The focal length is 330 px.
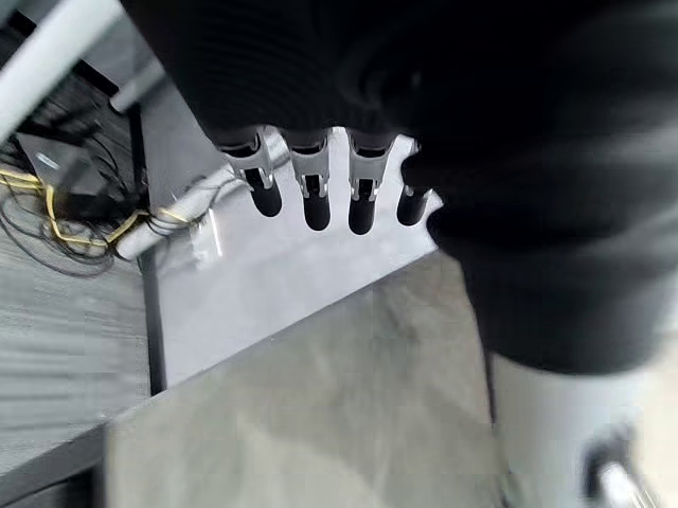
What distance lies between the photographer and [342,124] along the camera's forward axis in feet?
0.235

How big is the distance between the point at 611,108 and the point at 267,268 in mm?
744

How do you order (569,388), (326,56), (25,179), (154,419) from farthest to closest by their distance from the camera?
(25,179) > (154,419) > (569,388) > (326,56)

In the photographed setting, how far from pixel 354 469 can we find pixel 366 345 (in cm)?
5.2

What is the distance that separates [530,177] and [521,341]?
0.041 m

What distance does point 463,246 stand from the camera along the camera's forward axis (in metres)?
0.068

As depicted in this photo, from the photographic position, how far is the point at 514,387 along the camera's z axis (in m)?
0.086

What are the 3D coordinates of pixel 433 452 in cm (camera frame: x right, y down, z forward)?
(3.5, 7.0, 12.8)

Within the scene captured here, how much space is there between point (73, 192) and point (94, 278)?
208 mm

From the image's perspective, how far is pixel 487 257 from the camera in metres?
0.065

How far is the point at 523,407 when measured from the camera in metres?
0.089

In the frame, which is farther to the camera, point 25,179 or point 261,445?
point 25,179

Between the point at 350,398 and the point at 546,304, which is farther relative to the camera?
the point at 350,398

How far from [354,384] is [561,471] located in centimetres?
8.2

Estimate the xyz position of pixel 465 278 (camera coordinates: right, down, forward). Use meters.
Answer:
(0.028, 0.001, 0.075)

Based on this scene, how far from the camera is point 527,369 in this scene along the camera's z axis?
0.263 feet

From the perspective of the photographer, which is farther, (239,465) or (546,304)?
(239,465)

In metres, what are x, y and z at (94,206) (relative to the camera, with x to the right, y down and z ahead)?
(-0.605, -0.159, 0.796)

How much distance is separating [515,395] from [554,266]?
46mm

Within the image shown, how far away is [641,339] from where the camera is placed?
6.5 centimetres

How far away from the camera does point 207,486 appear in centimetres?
15.8

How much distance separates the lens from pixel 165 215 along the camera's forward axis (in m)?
0.811

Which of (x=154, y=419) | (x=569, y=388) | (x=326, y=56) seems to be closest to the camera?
(x=326, y=56)
